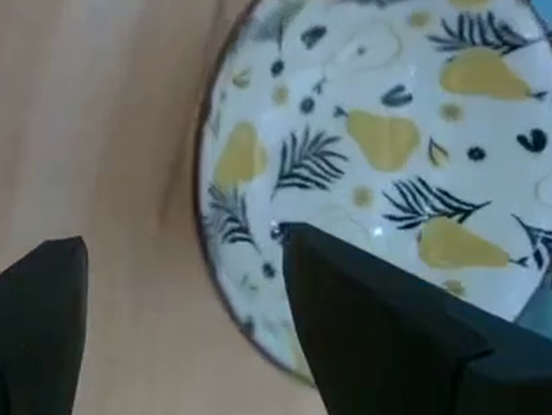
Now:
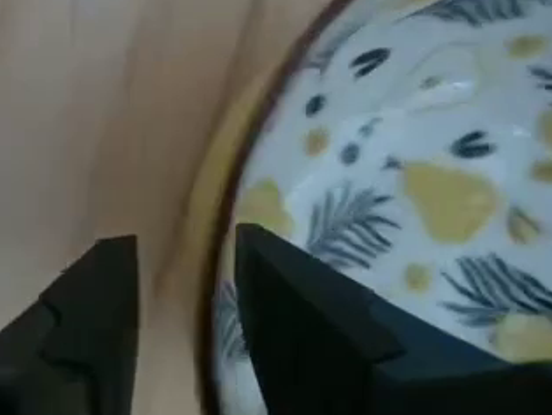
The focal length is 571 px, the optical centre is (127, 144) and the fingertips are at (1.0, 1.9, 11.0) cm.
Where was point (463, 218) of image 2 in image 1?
[395, 152]
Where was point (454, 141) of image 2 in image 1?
[383, 94]
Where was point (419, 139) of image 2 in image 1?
[359, 93]
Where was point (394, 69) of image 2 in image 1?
[333, 41]
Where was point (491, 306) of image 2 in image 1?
[418, 214]
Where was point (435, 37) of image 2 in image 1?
[357, 17]
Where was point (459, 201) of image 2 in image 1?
[391, 139]
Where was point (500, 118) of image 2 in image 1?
[414, 74]
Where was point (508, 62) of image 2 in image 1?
[411, 32]
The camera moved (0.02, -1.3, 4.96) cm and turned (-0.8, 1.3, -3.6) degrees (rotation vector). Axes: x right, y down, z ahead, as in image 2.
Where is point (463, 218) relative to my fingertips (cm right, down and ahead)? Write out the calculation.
Match in image 1: (395, 152)
Lens distortion: small
With the camera's turn undone = (395, 152) rotated by (0.8, -1.3, 3.6) degrees = (379, 160)
Parallax in x = 379 - 463 = -84 px
Pixels from centre = 379 - 127 = 252 px
Depth = (focal length * move right - pixels from centre * move ahead) / parallax = (571 * 0.02 - 252 * 4.96) / (-84) = (11.42 - 1249.92) / (-84) = -1238.5 / (-84) = 14.7 cm
Right of the camera = (x - centre x) * depth / focal length = (463 - 127) * 14.7 / 571 = 8.7 cm
Down from the camera = (y - centre y) * depth / focal length = (218 - 144) * 14.7 / 571 = 1.9 cm
Offset = (right, down, depth) - fingertips = (8.7, 1.9, 14.7) - (1.0, 1.9, 11.0) = (7.7, 0.0, 3.7) cm
Is that point where the fingertips would close? no
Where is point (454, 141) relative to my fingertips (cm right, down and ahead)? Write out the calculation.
Match in image 1: (383, 94)
Lens distortion: small
With the camera's turn undone = (383, 94) rotated by (0.8, -1.3, 3.6) degrees = (371, 102)
Parallax in x = 371 - 454 = -83 px
Pixels from centre = 371 - 127 = 244 px
Depth = (focal length * move right - pixels from centre * move ahead) / parallax = (571 * 0.02 - 244 * 4.96) / (-83) = (11.42 - 1210.24) / (-83) = -1198.82 / (-83) = 14.4 cm
Right of the camera = (x - centre x) * depth / focal length = (454 - 127) * 14.4 / 571 = 8.2 cm
Down from the camera = (y - centre y) * depth / focal length = (141 - 144) * 14.4 / 571 = -0.1 cm
Offset = (right, down, depth) - fingertips = (8.2, -0.1, 14.4) - (1.0, 1.9, 11.0) = (7.2, -2.0, 3.4) cm
Is that point where the fingertips would close? no
